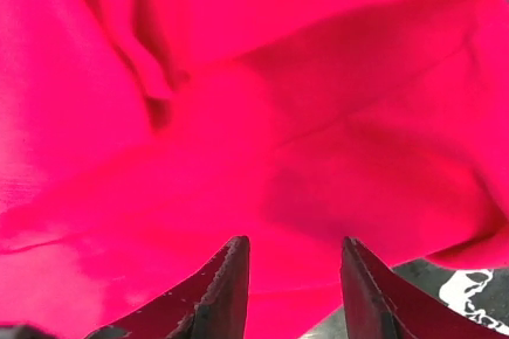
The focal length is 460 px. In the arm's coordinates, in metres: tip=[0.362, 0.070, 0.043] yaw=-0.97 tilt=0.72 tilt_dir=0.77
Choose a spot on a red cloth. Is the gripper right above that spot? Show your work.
Red cloth: pixel (157, 82)
Where the gripper would land: (302, 231)
Gap right in the image ≈ -0.050 m
Gap up in the image ≈ 0.055 m
Image right, in the arm's axes = (cos(yaw), sin(yaw)) = (cos(-0.97), sin(-0.97)) = (0.565, -0.825)
Image up, in the arm's axes = (-sin(yaw), cos(yaw)) = (0.825, 0.565)
Move = gap right · image right + gap up · image up = -0.050 · (0.565, -0.825) + 0.055 · (0.825, 0.565) = (0.017, 0.072) m
New position = tip + move = (0.362, 0.070) + (0.017, 0.072) = (0.379, 0.142) m
Length of the move = √(0.017² + 0.072²) = 0.074 m
Lined up (within 0.02 m)? 0.074 ≥ 0.02, so no
